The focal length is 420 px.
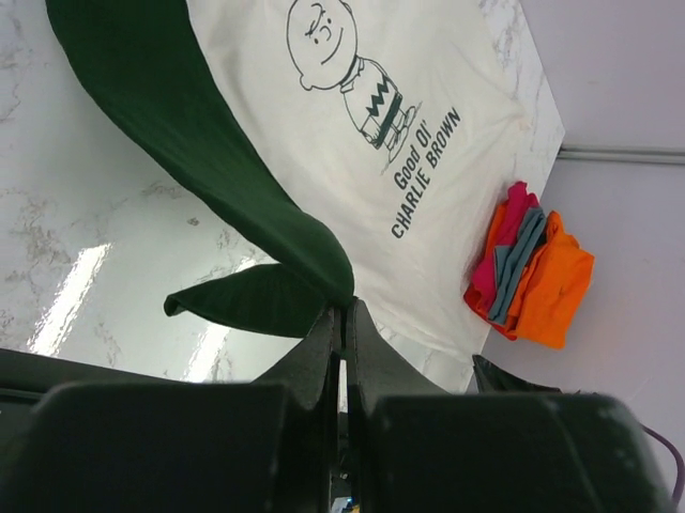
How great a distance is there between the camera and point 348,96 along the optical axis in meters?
0.460

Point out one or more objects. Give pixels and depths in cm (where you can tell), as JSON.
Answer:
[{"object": "green cloth", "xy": [182, 139]}, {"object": "hem", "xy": [532, 276], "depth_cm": 69.4}]

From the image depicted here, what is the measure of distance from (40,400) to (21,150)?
183 mm

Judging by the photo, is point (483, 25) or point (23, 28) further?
point (483, 25)

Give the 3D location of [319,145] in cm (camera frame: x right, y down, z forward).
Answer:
(-3.1, -11.9, 44.7)

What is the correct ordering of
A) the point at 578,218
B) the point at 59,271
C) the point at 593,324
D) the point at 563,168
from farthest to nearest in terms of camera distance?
the point at 563,168, the point at 578,218, the point at 593,324, the point at 59,271

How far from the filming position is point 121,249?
0.330 m

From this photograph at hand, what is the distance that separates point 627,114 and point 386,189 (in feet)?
1.951

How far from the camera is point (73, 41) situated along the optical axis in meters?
0.275

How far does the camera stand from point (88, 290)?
0.319 m

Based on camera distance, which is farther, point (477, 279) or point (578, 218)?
point (578, 218)

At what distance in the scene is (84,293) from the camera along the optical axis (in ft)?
1.040

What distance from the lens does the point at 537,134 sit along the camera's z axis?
32.86 inches

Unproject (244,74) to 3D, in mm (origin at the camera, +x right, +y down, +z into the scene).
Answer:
(-92, -163, 369)

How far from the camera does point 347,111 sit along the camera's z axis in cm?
46.4

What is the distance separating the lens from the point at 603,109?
32.48 inches

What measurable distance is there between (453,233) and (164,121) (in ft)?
1.590

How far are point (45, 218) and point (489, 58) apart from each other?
2.065 ft
